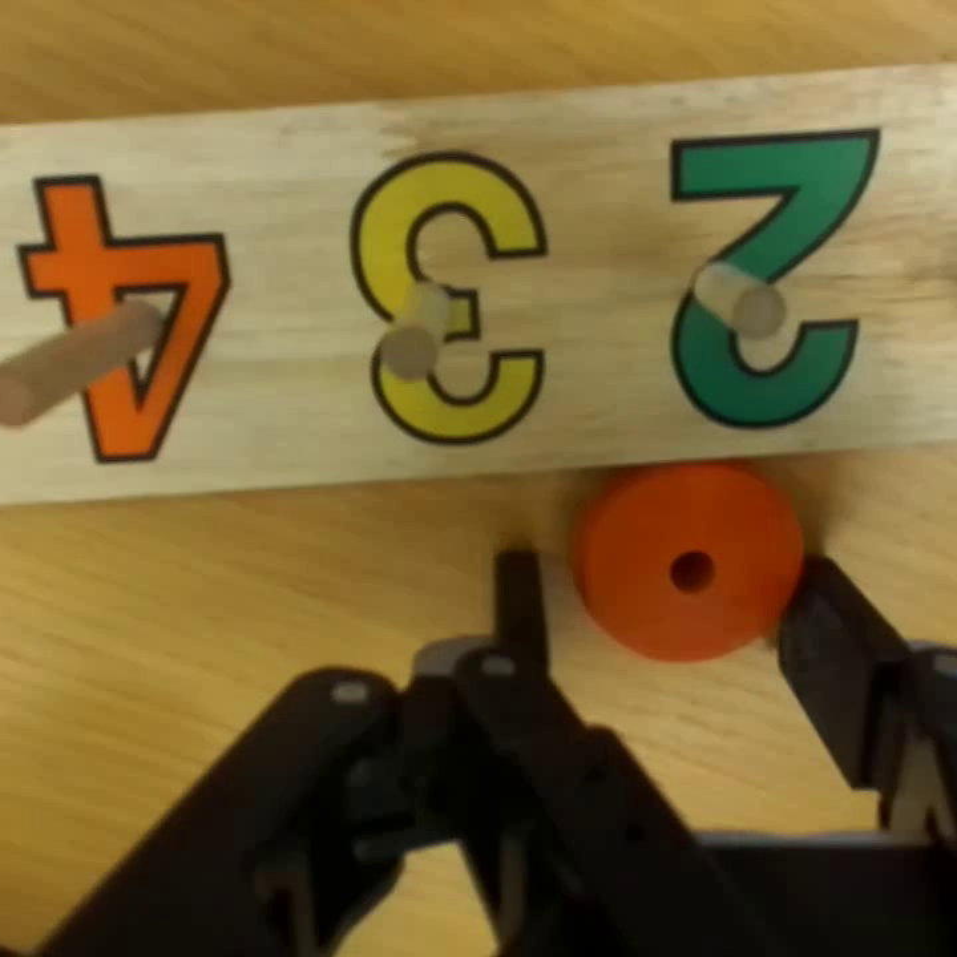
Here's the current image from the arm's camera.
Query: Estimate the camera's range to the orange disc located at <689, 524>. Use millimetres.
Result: Depth: 153 mm.
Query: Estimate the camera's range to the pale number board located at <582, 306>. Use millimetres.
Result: Depth: 138 mm.
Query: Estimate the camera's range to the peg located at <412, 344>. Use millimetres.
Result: Depth: 109 mm.
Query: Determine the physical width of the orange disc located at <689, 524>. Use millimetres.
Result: Close to 37 mm.
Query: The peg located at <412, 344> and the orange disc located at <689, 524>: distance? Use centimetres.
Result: Close to 6.3 cm.
